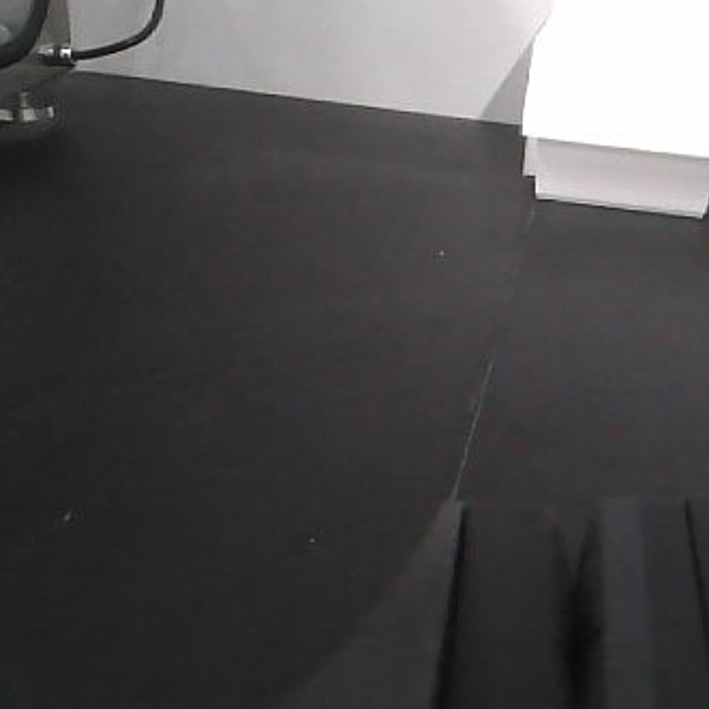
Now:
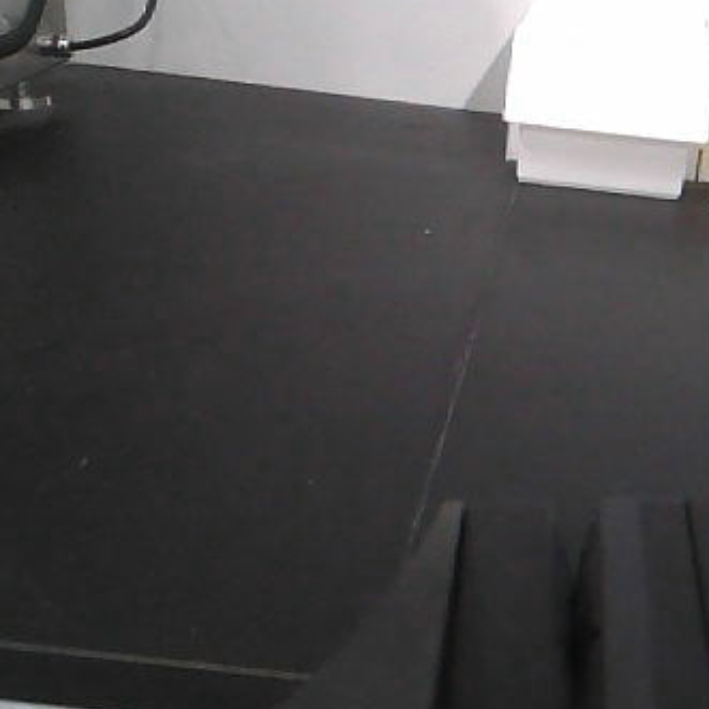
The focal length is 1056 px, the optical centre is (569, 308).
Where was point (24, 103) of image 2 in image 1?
[26, 114]
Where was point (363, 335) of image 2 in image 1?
[372, 369]
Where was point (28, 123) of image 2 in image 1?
[29, 135]
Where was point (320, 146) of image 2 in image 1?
[330, 160]
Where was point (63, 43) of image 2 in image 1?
[66, 52]
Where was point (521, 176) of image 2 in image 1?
[539, 193]
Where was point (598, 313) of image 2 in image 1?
[622, 345]
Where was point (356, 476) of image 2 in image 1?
[362, 533]
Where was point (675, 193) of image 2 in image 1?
[701, 212]
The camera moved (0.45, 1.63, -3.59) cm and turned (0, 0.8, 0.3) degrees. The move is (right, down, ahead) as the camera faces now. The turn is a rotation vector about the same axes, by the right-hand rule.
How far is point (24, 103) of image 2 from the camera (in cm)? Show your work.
Match in image 1: (26, 114)
Lens distortion: too large to triangulate
Estimated depth ≈ 87.3 cm
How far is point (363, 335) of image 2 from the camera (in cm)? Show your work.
Match in image 1: (372, 369)
Lens distortion: small
Corrected for the turn = (372, 369) rotated by (0, -0.8, -0.3) degrees = (357, 370)
Shift in y = 370 − 335 = 35 px
Pixels from centre = 370 − 308 = 62 px
Depth = (focal length × move down − pixels from centre × move ahead) / shift = (1056 × 1.63 − 62 × (-3.59)) / 35 = (1721.28 − (-222.58)) / 35 = 1943.86 / 35 = 55.5 cm
